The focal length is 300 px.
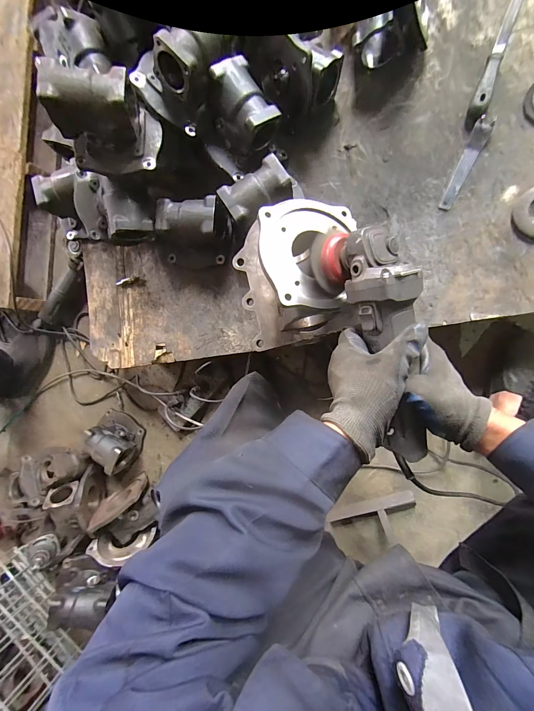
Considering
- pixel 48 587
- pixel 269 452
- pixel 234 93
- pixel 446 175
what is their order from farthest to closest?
1. pixel 48 587
2. pixel 446 175
3. pixel 234 93
4. pixel 269 452

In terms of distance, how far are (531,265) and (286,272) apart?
47.3cm

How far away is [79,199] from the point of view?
0.608m

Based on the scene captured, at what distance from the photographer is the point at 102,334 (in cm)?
72.0

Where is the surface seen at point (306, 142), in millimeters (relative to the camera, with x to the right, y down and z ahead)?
(82, -448, 631)

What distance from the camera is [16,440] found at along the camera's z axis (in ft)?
3.291

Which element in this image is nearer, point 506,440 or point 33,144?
point 506,440

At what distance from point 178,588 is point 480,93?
859 millimetres

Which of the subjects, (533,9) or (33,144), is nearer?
(533,9)

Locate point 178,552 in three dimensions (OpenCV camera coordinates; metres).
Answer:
(-0.070, 0.155, 0.237)

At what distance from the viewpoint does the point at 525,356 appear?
651 mm

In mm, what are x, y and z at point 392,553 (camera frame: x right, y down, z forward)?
(154, 244, 369)

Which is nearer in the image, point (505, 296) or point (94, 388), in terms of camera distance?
point (505, 296)

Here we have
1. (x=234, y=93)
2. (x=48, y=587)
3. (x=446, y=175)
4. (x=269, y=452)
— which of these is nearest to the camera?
(x=269, y=452)

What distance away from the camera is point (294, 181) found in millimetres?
630

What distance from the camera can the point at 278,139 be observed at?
0.625 metres

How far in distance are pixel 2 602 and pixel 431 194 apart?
142.6 cm

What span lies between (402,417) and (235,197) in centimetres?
46.1

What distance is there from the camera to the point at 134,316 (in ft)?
2.346

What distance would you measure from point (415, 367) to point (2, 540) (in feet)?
4.566

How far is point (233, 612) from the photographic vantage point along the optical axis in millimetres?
234

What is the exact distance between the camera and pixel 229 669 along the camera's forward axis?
211mm

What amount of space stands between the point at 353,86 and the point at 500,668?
0.875m
